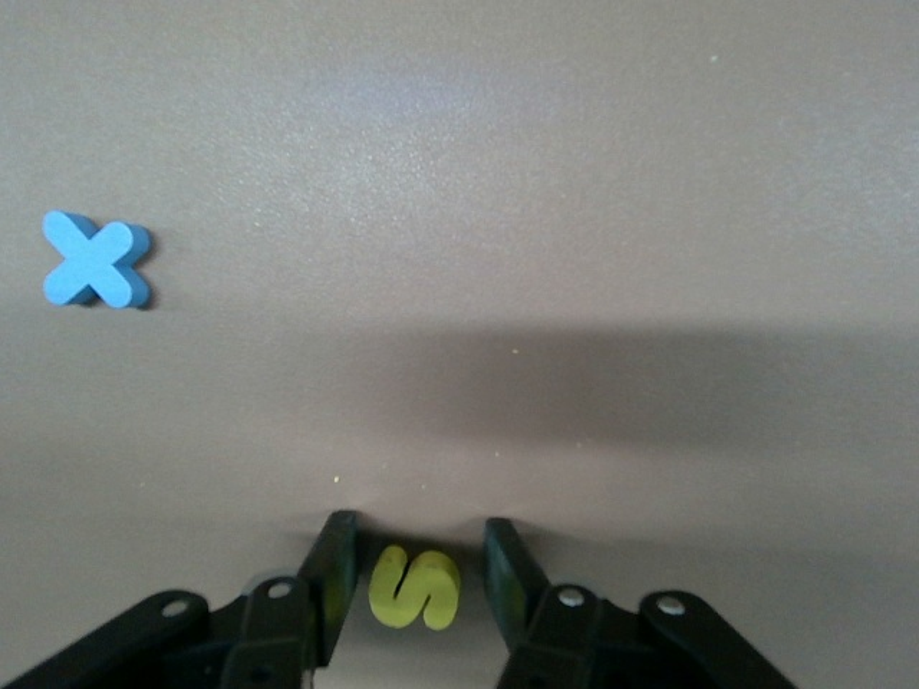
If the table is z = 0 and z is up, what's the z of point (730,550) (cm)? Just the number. 0.0
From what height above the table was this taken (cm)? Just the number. 14.4
